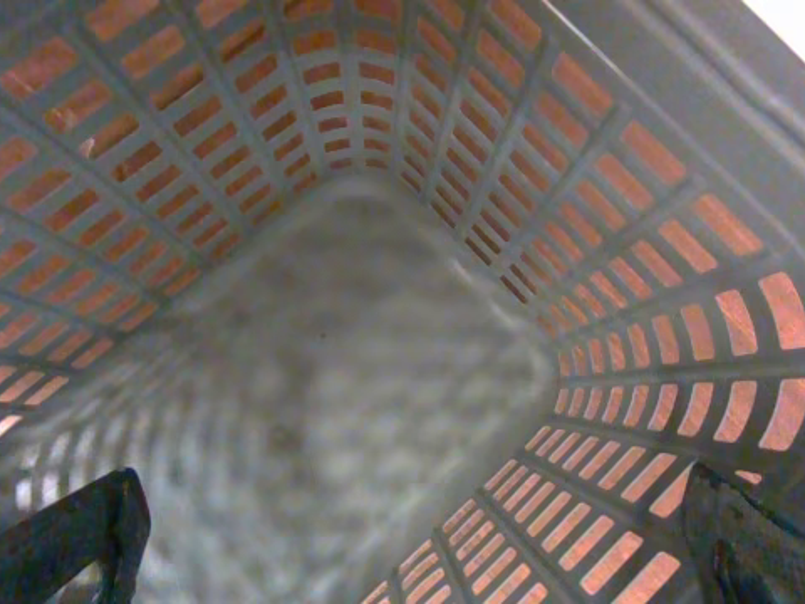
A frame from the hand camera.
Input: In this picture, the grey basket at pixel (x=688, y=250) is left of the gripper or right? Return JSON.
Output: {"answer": "right"}
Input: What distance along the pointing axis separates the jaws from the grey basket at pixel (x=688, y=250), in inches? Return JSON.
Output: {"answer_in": 4.9}
